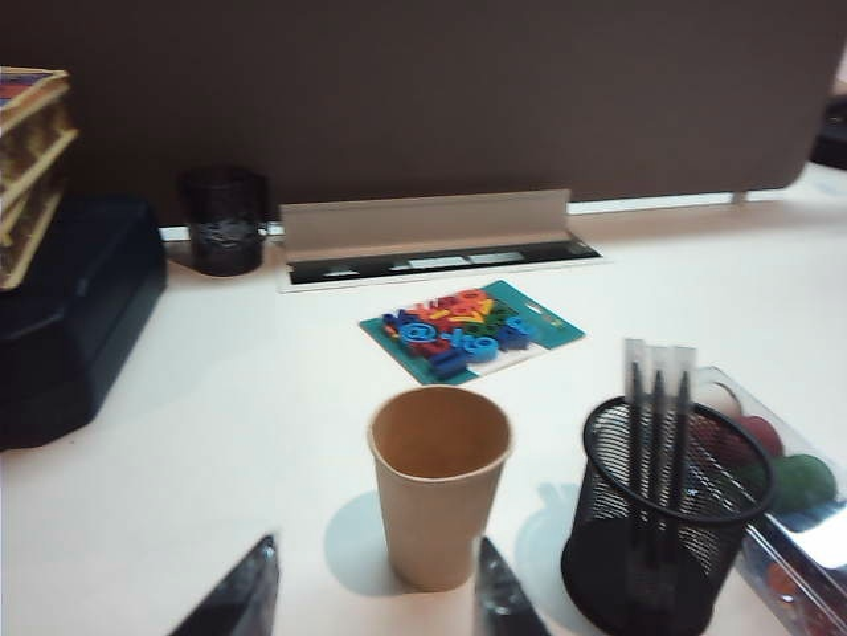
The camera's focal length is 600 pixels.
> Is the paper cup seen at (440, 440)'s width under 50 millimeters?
no
